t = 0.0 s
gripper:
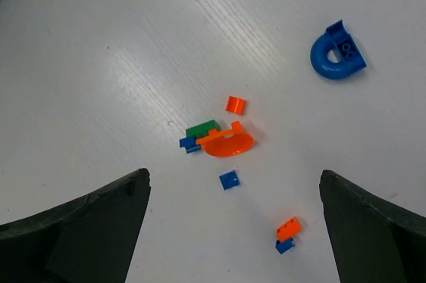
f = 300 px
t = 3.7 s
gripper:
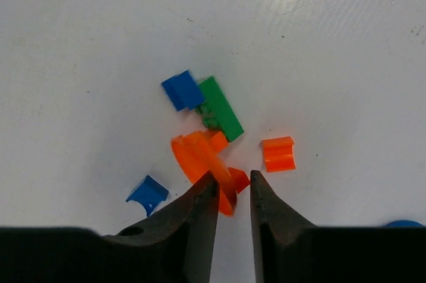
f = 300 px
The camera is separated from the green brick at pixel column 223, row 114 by 14.7cm.
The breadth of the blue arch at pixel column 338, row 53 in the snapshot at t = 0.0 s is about 4.1cm.
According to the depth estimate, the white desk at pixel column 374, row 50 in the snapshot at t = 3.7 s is 14.9cm from the camera.
